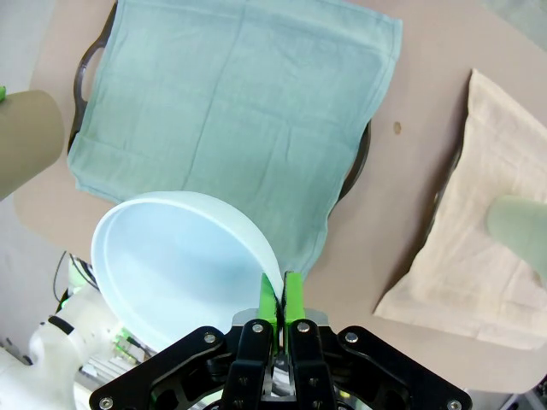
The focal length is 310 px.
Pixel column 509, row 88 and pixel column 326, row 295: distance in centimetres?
40.8 cm

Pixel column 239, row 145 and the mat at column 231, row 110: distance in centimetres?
4.6 cm

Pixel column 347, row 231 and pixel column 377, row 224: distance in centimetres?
4.1 cm

